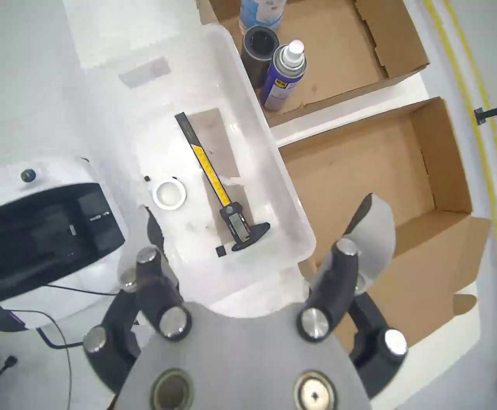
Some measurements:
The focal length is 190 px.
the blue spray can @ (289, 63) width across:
0.040 meters
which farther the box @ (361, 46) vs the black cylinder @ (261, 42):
the box
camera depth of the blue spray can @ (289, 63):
0.209 meters
